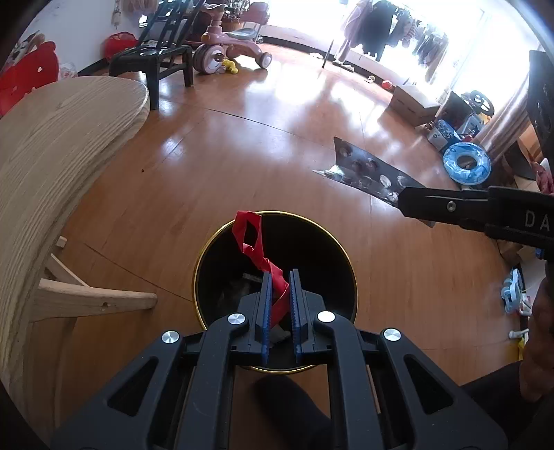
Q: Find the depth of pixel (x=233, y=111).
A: 89.9 cm
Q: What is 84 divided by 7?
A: 12
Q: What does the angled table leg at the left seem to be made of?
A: It seems to be made of light-coloured wood.
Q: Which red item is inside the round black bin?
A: A crumpled red strip or wrapper
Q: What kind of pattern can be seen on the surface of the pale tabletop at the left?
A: It has a streaky wood-grain pattern.
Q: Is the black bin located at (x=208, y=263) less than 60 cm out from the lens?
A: Yes
